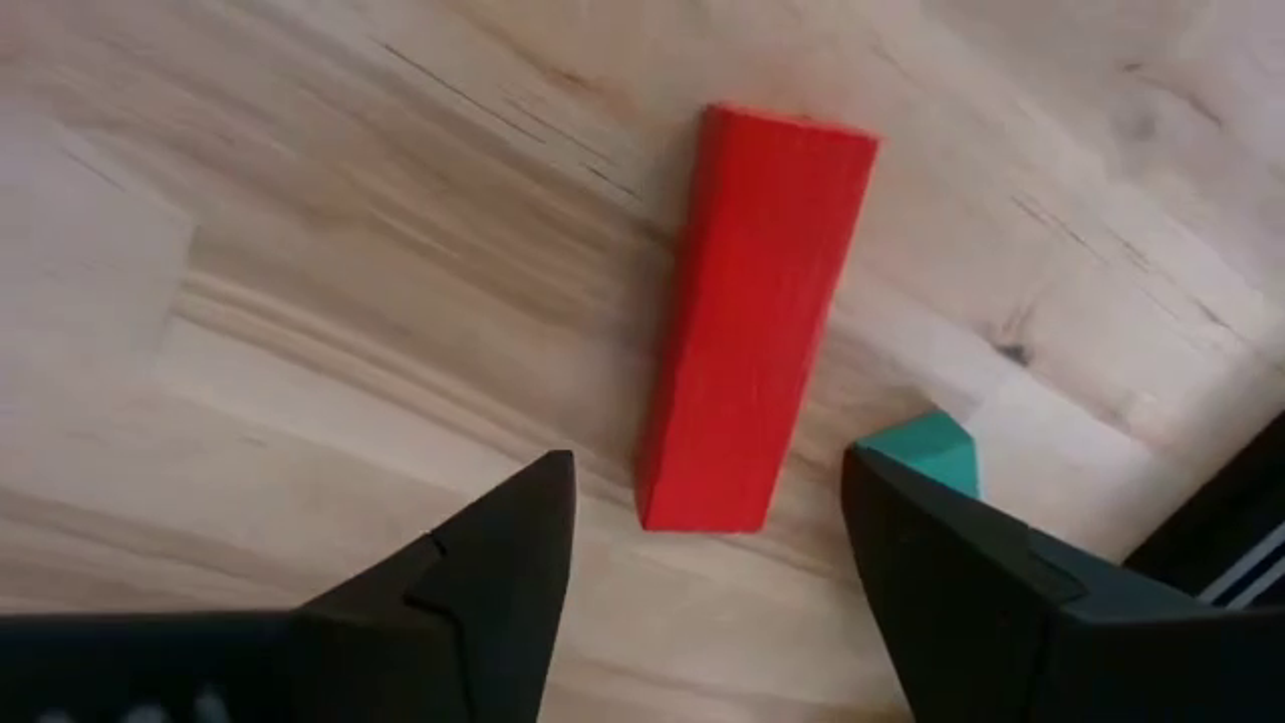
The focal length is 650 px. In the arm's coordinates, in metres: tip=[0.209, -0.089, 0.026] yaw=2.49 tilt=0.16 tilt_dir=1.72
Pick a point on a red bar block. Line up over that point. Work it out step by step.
Red bar block: pixel (759, 372)
Going straight down, the gripper lands at: (689, 398)
Gap right in the image ≈ 0.014 m
Gap up in the image ≈ 0.005 m
Image right, in the arm's axes = (cos(yaw), sin(yaw)) = (cos(2.49), sin(2.49)) = (-0.795, 0.606)
Image up, in the arm's axes = (-sin(yaw), cos(yaw)) = (-0.606, -0.795)
Move = gap right × image right + gap up × image up = 0.014 × (-0.795, 0.606) + 0.005 × (-0.606, -0.795) = (-0.014, 0.005) m
Goal = tip + move = (0.209, -0.089) + (-0.014, 0.005) = (0.195, -0.084) m
Distance to move = √((-0.014)² + 0.005²) = 0.015 m
Lined up before the move (within 0.02 m)? 0.015 < 0.02, so yes
